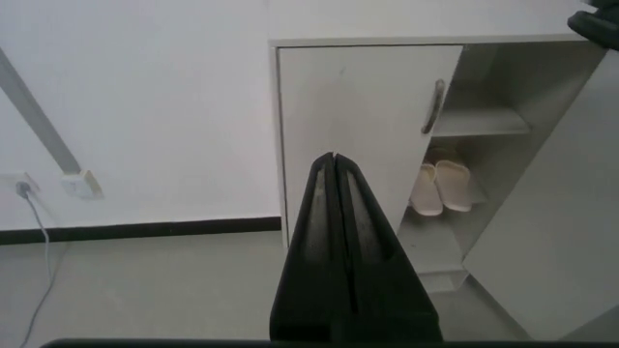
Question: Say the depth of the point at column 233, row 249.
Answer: roughly 108.7 centimetres

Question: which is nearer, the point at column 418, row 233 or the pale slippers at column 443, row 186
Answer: the pale slippers at column 443, row 186

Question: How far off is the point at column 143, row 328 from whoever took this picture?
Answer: roughly 92.0 centimetres

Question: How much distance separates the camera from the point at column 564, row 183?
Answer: roughly 59.2 centimetres

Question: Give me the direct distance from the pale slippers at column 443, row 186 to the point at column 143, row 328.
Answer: roughly 93.4 centimetres

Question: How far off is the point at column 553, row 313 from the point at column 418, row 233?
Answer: roughly 37.7 centimetres

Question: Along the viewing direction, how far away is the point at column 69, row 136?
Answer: roughly 82.0 centimetres

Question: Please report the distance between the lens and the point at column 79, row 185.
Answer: roughly 90.3 centimetres

